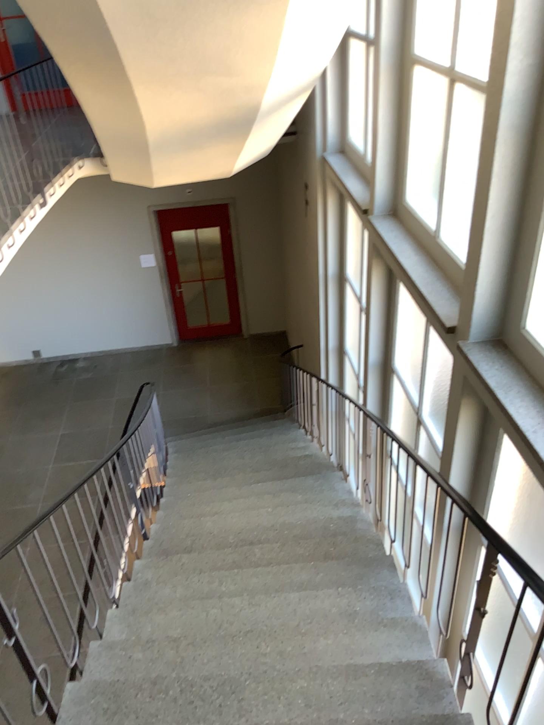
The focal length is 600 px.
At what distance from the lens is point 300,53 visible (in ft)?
10.9

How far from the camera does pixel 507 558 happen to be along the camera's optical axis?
1954 mm

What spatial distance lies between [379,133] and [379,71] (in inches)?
14.9

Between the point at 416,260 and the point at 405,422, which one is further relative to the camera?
the point at 405,422

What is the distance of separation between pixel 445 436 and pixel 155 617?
1.77m

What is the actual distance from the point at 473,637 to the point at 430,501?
90 centimetres

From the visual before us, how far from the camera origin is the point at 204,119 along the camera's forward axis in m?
3.94

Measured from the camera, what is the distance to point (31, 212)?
180 inches

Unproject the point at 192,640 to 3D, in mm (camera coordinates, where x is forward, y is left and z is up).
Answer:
(2871, 374, -1367)

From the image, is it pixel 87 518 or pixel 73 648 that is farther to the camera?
pixel 87 518

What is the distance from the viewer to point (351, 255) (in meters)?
4.93

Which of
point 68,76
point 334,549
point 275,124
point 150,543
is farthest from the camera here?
point 275,124

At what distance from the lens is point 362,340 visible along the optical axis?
4836 millimetres

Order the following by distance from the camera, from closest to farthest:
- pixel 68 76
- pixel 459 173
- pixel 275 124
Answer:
pixel 459 173
pixel 68 76
pixel 275 124

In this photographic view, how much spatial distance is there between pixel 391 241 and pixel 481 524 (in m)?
2.22

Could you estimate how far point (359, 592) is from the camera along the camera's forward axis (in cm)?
318

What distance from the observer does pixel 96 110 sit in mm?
3900

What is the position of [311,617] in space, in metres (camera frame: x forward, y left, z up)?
(2.96, -0.20, -1.30)

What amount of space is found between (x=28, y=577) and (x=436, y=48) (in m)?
3.14

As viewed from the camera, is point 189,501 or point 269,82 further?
point 189,501

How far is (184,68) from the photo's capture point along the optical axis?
10.1ft

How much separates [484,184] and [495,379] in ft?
2.52

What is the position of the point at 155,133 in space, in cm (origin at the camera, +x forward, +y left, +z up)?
(414, 79, 153)
